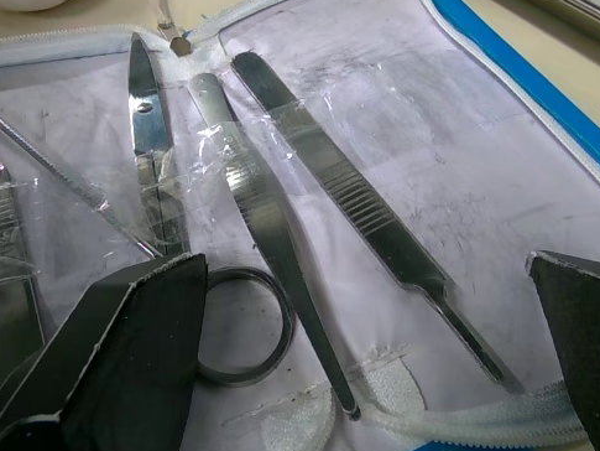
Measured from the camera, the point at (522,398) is 8.4 centimetres away.
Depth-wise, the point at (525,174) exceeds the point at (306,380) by 2.4 centimetres.
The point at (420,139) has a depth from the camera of 12.6 centimetres.
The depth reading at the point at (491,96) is 13.4 centimetres.
